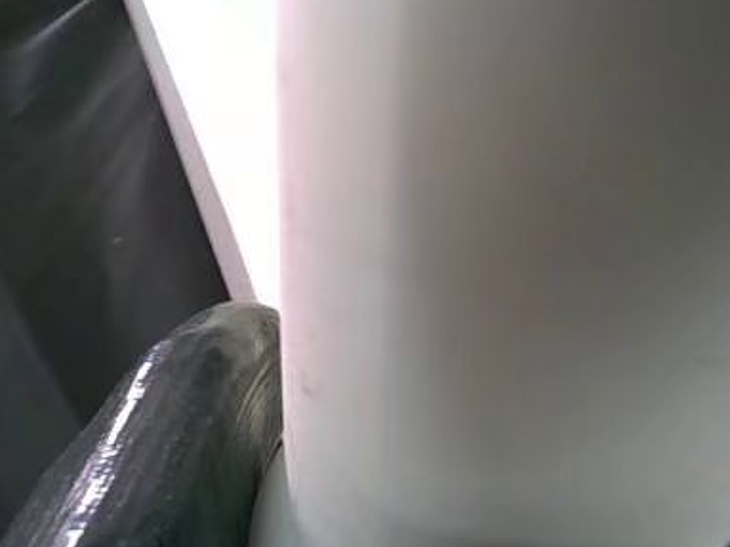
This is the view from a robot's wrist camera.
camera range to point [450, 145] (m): 0.05
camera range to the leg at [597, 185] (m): 0.05
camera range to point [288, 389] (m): 0.06
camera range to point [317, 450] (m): 0.06
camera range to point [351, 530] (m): 0.06
